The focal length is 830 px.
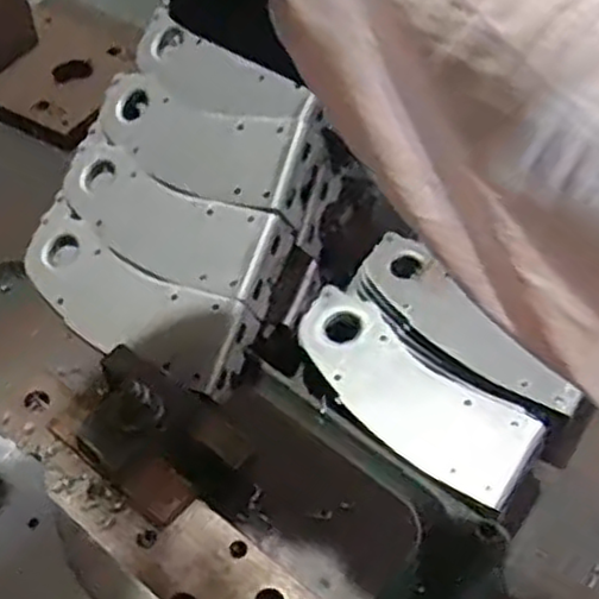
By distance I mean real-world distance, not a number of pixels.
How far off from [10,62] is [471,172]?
0.66 m

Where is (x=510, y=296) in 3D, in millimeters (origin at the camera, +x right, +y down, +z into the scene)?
(69, -1, 284)

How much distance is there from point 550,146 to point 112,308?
0.34 meters

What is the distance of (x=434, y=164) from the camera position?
280 mm

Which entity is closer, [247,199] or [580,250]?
[580,250]

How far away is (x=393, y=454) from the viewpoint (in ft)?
1.67

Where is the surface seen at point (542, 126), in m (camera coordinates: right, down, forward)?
(0.070, -0.050, 0.254)

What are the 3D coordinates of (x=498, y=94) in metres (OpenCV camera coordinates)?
(0.058, -0.060, 0.256)

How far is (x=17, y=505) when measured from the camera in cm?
31.7

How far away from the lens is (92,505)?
42.3cm

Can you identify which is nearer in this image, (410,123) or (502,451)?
(410,123)

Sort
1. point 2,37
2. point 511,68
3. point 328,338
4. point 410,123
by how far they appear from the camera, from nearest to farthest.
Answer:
point 511,68 → point 410,123 → point 328,338 → point 2,37

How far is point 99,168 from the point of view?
584mm

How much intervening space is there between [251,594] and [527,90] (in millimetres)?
266

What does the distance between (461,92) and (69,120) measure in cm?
57.1

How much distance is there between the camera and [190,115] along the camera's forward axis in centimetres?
57.8

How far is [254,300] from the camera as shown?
1.692 ft

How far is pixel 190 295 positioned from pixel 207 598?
0.631ft

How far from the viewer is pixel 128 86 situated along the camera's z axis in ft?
1.99

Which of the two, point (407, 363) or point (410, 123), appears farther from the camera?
point (407, 363)

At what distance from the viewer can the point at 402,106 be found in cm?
27.6

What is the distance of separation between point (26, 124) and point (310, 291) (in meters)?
0.35

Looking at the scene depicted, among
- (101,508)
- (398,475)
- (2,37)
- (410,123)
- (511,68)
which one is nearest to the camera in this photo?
(511,68)
